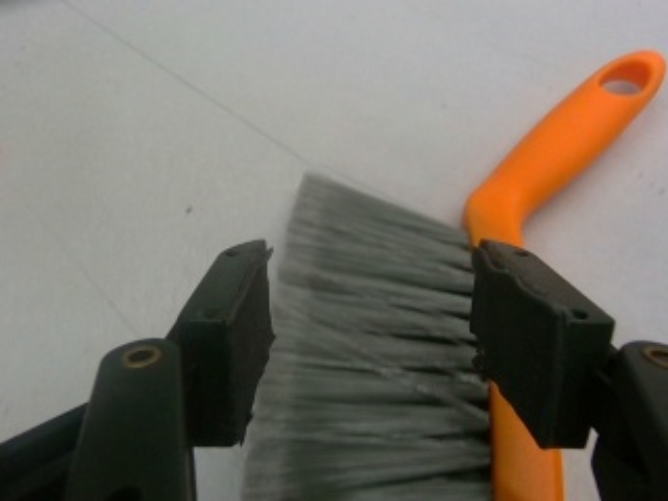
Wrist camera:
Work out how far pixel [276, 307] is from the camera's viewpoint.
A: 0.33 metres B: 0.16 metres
B: 0.16 metres
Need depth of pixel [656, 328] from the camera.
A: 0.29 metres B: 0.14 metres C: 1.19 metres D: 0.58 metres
B: 0.14 metres
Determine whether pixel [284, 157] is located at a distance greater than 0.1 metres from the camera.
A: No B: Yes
B: Yes
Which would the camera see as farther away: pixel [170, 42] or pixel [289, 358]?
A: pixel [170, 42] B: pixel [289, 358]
A: pixel [170, 42]
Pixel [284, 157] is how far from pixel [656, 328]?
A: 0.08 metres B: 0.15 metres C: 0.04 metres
B: 0.15 metres
